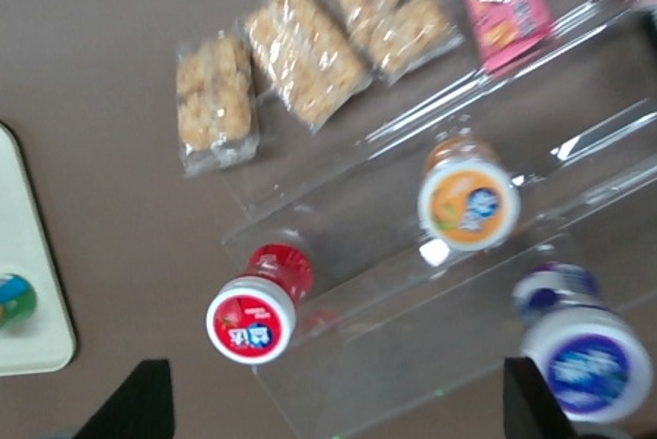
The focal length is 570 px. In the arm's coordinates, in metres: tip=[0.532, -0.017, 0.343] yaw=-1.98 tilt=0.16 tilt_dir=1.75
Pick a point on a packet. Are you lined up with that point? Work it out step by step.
Packet: at (511, 18)
Where the gripper would land: (421, 146)
Offset right in the image ~ 0.067 m
Offset up in the image ~ 0.103 m
Image right, in the arm's axes = (cos(yaw), sin(yaw)) = (cos(-1.98), sin(-1.98)) = (-0.398, -0.917)
Image up, in the arm's axes = (-sin(yaw), cos(yaw)) = (0.917, -0.398)
Move = offset right * image right + offset up * image up = 0.067 * (-0.398, -0.917) + 0.103 * (0.917, -0.398) = (0.068, -0.102) m
New position = tip + move = (0.532, -0.017) + (0.068, -0.102) = (0.600, -0.119) m
Distance to move = sqrt(0.068**2 + (-0.102)**2) = 0.123 m
Lined up (within 0.02 m)? 0.123 >= 0.02, so no
